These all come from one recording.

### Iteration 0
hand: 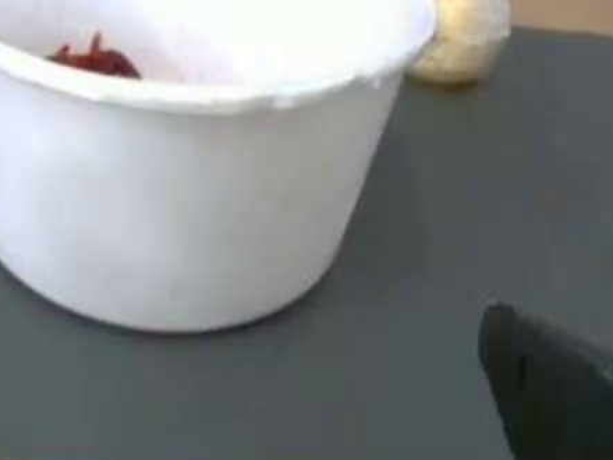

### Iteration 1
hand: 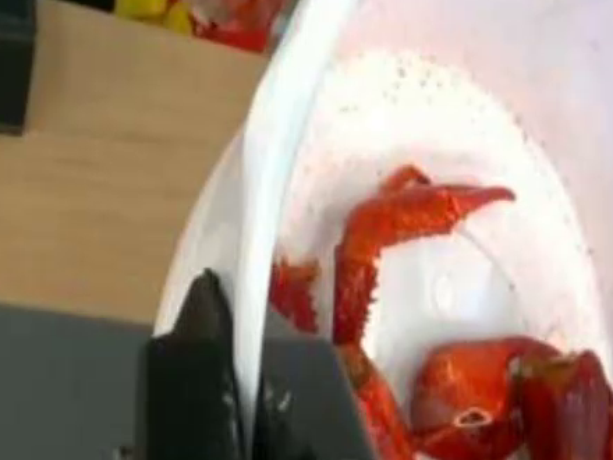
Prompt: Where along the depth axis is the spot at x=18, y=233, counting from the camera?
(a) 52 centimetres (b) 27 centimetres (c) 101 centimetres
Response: (a) 52 centimetres

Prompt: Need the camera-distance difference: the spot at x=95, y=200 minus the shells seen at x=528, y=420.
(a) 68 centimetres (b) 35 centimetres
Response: (b) 35 centimetres

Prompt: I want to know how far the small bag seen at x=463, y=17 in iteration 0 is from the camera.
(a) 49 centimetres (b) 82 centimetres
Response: (a) 49 centimetres

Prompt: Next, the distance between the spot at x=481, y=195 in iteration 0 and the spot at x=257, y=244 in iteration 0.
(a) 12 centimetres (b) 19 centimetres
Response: (b) 19 centimetres

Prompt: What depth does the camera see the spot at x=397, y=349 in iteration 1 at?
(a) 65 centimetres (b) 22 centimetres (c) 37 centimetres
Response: (b) 22 centimetres

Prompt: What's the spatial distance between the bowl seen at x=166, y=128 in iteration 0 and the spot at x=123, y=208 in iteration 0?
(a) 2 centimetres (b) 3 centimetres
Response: (b) 3 centimetres

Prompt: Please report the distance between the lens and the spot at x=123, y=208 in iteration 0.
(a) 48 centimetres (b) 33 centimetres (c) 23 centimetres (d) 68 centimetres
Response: (c) 23 centimetres

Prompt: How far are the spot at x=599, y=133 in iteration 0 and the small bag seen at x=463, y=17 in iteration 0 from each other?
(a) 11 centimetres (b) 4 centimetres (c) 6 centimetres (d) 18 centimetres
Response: (a) 11 centimetres

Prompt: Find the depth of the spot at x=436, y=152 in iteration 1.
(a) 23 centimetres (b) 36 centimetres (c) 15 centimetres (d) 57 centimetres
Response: (a) 23 centimetres

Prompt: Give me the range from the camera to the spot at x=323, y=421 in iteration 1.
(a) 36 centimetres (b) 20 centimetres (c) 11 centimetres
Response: (c) 11 centimetres

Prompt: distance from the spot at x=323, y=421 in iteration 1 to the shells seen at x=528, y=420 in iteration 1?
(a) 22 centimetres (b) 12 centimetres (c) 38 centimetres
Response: (b) 12 centimetres

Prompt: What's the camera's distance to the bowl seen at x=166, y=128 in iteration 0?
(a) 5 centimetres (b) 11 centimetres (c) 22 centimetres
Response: (c) 22 centimetres

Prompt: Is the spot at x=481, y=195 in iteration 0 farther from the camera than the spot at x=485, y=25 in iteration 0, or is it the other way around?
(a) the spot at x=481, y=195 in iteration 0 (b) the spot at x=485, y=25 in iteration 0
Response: (b) the spot at x=485, y=25 in iteration 0

